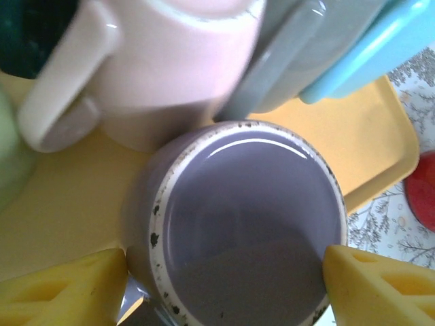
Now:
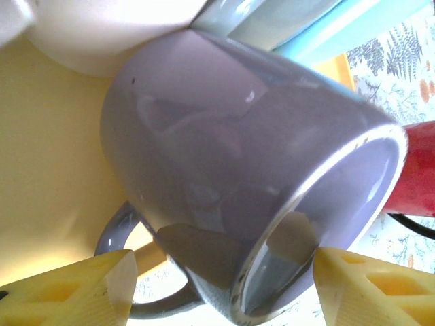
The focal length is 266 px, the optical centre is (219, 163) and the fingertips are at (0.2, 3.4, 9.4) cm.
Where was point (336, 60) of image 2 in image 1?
[375, 84]
